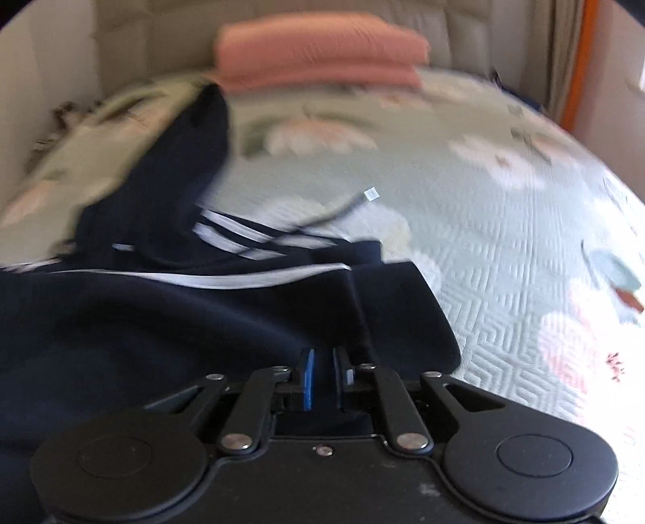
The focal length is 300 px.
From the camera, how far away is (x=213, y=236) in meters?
0.27

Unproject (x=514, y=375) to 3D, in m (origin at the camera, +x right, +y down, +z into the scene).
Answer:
(0.149, 0.075, 0.198)

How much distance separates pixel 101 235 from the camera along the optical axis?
0.25 m

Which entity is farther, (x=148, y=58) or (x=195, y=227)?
(x=148, y=58)

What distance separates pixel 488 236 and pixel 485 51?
4.953ft

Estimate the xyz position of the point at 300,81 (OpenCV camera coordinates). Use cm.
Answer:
(-7.2, -52.8, 66.9)

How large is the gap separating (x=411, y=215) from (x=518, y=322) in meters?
0.16

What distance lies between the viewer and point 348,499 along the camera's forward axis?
1.66 inches

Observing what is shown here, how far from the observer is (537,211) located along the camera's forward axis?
353 mm

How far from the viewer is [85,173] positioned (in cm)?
41.0

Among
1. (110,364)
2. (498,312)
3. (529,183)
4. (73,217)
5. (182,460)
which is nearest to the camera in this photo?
(182,460)

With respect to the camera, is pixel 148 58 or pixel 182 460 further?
pixel 148 58

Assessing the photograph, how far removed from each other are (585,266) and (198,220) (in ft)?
1.53

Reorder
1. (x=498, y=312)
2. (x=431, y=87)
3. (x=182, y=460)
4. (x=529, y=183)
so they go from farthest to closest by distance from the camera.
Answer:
(x=431, y=87) → (x=529, y=183) → (x=498, y=312) → (x=182, y=460)

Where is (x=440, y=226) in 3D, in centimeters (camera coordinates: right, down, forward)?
(12.3, -6.0, 31.0)

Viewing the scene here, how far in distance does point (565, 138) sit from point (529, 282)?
85.3 centimetres

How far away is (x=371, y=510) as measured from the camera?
39mm

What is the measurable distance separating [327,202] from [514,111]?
0.91m

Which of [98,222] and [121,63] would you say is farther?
[121,63]

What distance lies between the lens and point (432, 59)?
1.08 metres

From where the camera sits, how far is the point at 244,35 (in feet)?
1.89

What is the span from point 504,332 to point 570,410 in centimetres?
9.7

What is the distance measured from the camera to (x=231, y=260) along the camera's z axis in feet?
0.82
